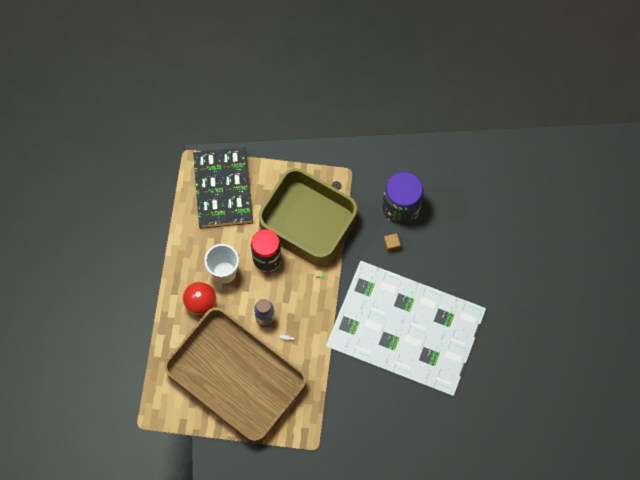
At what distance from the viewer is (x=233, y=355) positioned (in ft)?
9.258

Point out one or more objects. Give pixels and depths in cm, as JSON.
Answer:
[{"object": "tray", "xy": [235, 375], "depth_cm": 280.8}]

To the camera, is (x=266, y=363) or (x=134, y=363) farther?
(x=134, y=363)

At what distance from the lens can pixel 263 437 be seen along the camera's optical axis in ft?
8.969

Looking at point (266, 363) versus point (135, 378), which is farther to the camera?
point (135, 378)

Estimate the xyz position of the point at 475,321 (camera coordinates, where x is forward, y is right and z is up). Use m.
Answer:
(2.850, 0.343, -0.180)

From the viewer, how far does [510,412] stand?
2791 mm

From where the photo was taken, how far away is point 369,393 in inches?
110.35

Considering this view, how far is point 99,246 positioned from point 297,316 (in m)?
0.988

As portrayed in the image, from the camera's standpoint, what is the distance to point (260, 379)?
9.205 ft

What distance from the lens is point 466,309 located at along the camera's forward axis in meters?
2.859

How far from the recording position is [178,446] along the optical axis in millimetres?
3470

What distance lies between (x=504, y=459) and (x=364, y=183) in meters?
0.693

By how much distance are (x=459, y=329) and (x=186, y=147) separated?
0.751 m

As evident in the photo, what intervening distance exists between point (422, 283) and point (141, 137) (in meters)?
1.210

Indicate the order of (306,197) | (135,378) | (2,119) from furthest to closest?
(2,119) → (135,378) → (306,197)

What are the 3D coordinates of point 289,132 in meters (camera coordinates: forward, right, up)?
(3.755, -0.089, 0.312)

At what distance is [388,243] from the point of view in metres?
2.878
